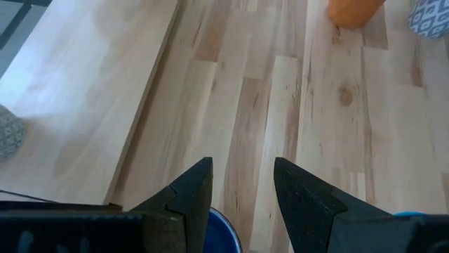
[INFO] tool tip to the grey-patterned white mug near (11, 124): 288mm
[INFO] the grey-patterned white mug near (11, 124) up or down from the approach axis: down
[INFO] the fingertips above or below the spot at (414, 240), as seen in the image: above
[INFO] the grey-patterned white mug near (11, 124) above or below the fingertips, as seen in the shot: above
